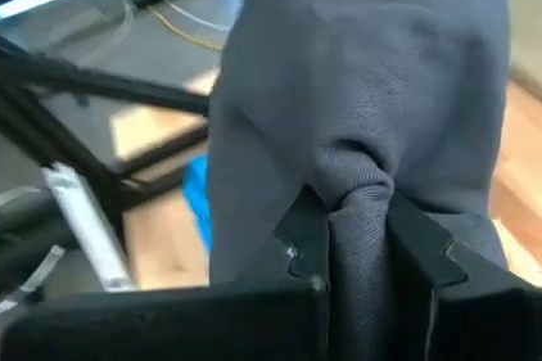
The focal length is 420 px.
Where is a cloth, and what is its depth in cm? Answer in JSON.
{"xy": [357, 104], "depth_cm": 9.7}
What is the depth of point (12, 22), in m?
3.020
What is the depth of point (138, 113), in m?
0.632
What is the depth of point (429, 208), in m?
0.110
